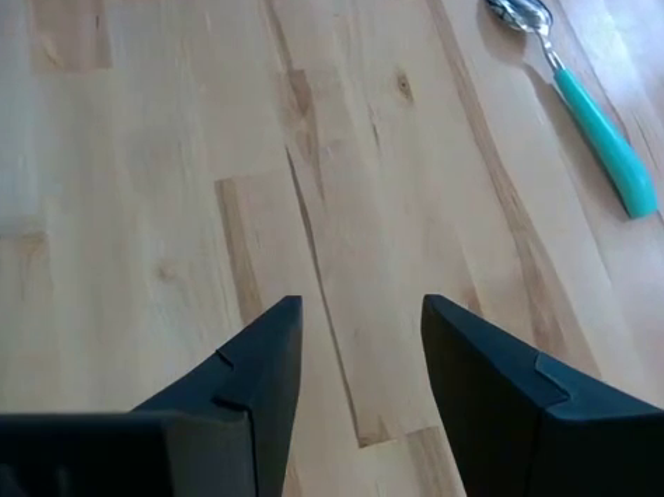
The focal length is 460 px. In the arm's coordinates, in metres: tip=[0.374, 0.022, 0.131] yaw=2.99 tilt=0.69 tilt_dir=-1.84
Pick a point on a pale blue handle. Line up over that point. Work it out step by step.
Pale blue handle: at (632, 181)
Spot straight below the gripper: (324, 363)
Offset right in the picture ≈ 0.191 m
Offset up in the picture ≈ 0.112 m
Picture right, in the arm's axes = (cos(yaw), sin(yaw)) = (cos(2.99), sin(2.99)) = (-0.989, 0.151)
Picture up, in the arm's axes = (-sin(yaw), cos(yaw)) = (-0.151, -0.989)
Move = offset right × picture right + offset up × picture up = 0.191 × (-0.989, 0.151) + 0.112 × (-0.151, -0.989) = (-0.206, -0.082) m
New position = tip + move = (0.374, 0.022) + (-0.206, -0.082) = (0.168, -0.060) m
Length of the move = √((-0.206)² + (-0.082)²) = 0.222 m
Lined up before moving (within 0.02 m)? 0.222 ≥ 0.02, so no
